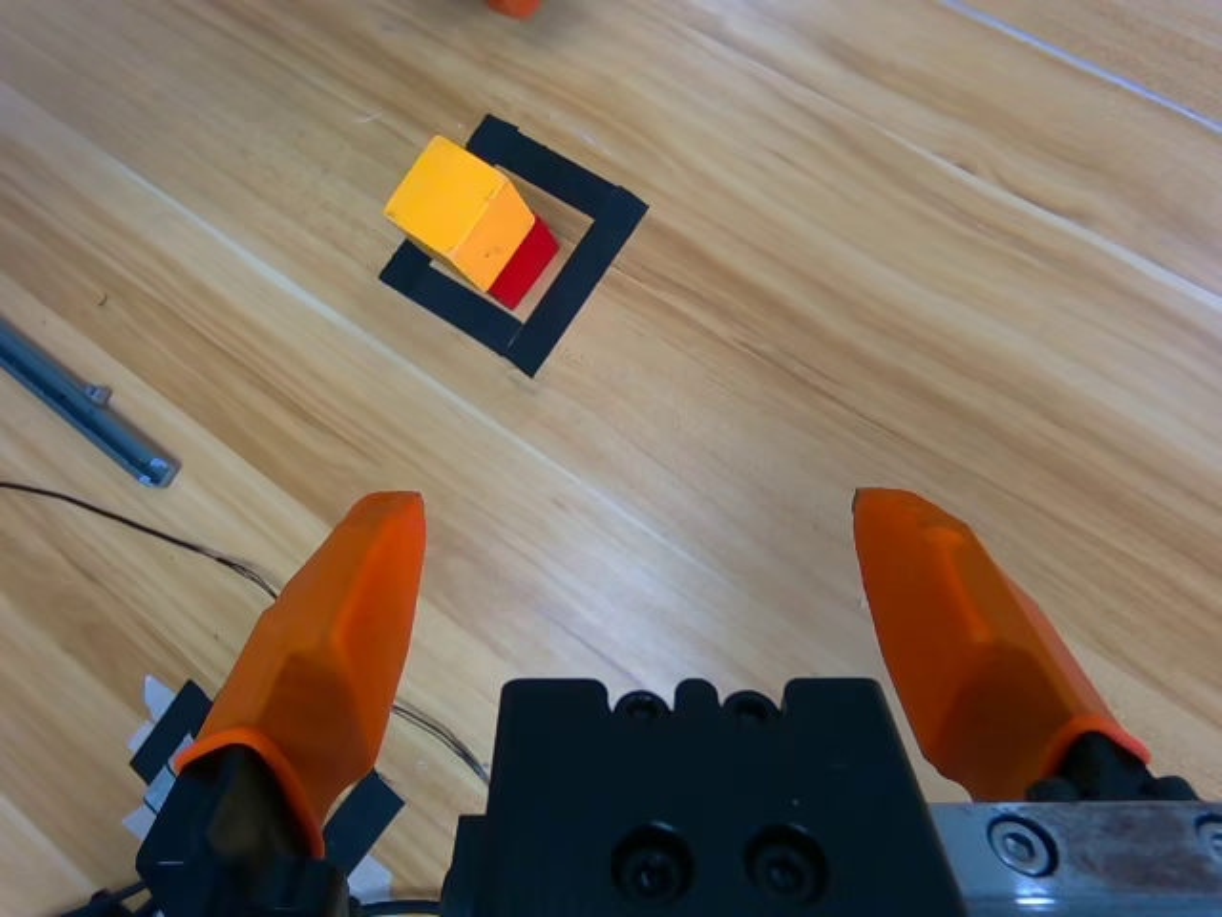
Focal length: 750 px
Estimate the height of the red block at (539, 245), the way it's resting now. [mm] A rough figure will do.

30

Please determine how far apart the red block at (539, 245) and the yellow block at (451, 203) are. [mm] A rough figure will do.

61

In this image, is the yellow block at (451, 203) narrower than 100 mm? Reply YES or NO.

YES

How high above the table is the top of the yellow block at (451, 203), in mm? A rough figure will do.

78

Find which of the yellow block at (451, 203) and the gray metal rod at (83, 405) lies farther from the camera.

gray metal rod

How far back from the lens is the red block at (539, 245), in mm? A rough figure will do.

353

